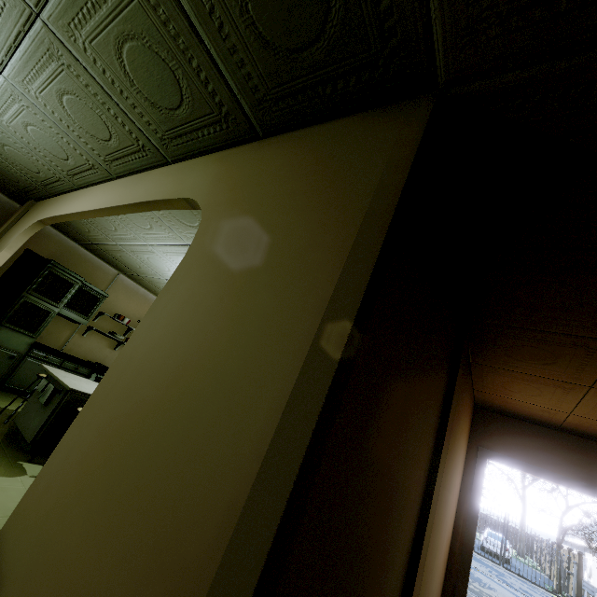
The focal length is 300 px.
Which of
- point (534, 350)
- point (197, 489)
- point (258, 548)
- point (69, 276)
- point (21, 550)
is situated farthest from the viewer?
point (69, 276)

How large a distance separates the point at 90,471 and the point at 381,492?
109 centimetres

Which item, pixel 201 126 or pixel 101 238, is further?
pixel 101 238

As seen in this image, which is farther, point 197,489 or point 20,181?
point 20,181

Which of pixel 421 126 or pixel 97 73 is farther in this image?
pixel 97 73

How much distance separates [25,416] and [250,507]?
4.40 meters

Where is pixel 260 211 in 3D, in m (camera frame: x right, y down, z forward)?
(-0.18, -0.40, 1.38)

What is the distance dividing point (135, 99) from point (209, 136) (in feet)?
1.73

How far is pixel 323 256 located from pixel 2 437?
4.54 meters

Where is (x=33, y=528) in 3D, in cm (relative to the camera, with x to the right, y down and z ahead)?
(-87, 75, 98)

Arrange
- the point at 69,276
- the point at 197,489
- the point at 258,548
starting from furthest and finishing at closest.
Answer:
the point at 69,276, the point at 197,489, the point at 258,548

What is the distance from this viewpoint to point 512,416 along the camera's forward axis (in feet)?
14.6

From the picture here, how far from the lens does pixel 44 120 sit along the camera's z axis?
261 cm

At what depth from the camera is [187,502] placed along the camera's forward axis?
0.77 meters

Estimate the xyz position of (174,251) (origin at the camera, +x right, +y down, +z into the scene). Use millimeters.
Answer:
(-1703, -649, 4113)

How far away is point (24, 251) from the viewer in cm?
542

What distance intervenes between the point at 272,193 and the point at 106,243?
16.2 ft

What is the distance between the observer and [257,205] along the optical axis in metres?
1.42

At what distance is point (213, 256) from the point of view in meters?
1.37

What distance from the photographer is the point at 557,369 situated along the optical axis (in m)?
2.78

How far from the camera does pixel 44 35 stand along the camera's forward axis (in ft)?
5.92

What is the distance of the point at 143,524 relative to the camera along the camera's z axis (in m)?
0.80

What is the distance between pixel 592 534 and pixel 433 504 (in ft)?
110
